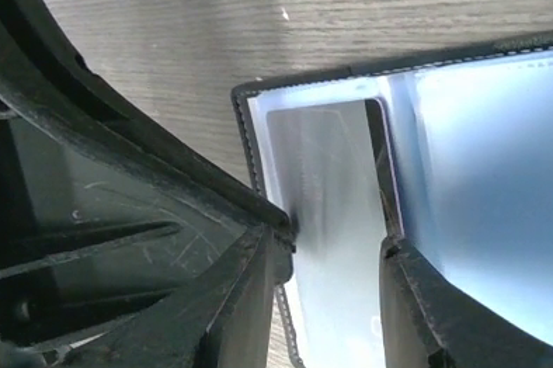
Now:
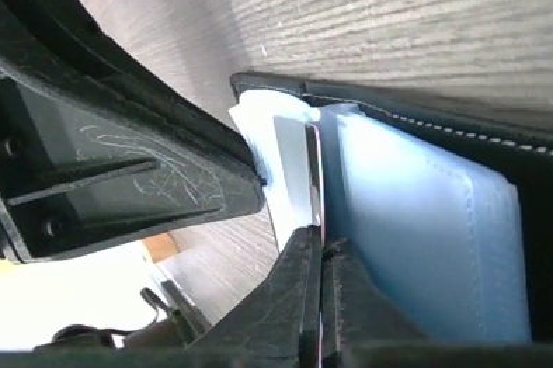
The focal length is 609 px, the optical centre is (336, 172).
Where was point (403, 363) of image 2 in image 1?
on the gripper
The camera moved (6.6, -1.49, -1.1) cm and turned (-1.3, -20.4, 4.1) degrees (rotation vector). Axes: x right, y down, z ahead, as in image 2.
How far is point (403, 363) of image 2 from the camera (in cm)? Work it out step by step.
Match in image 1: it moves with the camera, so can't triangulate
Estimated depth ≈ 3.4 cm
